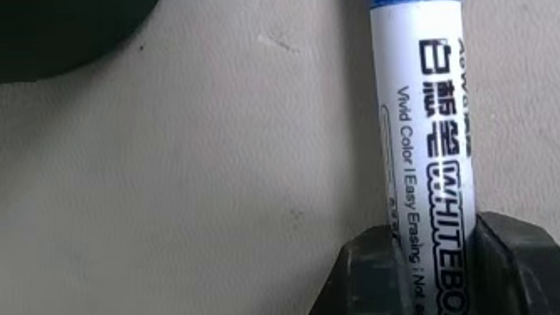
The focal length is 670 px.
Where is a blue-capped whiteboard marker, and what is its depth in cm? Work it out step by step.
Location: (420, 52)
Edge pixels: (385, 167), (469, 160)
Size in pixels = √((469 - 385)² + (167 - 160)²) = 84 px
True size ≈ 1.2 cm
Depth = focal length · true size / size in pixels = 670 · 1.2 / 84 = 9.6 cm
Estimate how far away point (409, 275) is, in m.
0.095
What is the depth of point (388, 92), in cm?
9.5
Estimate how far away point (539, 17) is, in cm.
10.9
